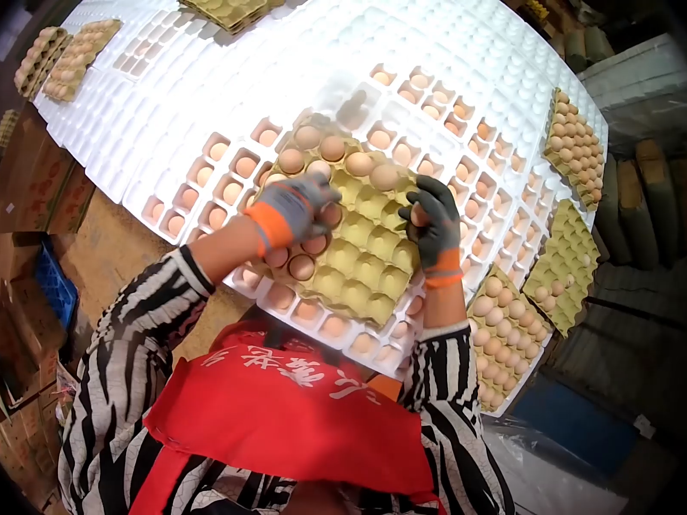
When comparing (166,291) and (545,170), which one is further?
(545,170)

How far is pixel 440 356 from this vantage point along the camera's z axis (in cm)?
33.2

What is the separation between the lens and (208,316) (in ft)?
4.224

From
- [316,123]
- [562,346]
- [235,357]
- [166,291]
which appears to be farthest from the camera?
[562,346]

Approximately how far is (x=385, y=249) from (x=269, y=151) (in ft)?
0.904

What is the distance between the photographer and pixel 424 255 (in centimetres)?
35.8

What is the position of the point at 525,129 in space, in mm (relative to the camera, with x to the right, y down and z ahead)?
(477, -328, 505)

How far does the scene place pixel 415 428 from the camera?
9.61 inches

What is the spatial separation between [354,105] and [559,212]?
0.581 metres

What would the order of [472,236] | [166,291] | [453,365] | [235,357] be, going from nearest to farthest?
1. [166,291]
2. [235,357]
3. [453,365]
4. [472,236]

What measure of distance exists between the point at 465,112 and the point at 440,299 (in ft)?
1.451

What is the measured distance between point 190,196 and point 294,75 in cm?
32.0

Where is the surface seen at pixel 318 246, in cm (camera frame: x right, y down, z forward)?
(-4.1, -1.7, 43.6)

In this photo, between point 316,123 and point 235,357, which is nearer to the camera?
point 235,357

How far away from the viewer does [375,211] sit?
1.431 feet

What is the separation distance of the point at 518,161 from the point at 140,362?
78.8 cm

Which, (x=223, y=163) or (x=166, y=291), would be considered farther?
(x=223, y=163)

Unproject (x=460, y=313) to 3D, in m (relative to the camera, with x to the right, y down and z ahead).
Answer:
(0.166, 0.080, 0.343)

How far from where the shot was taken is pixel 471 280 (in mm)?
516

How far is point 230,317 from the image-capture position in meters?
1.265

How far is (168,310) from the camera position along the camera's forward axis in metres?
0.243

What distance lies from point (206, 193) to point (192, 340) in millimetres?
1186

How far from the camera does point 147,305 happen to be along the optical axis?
0.228 m
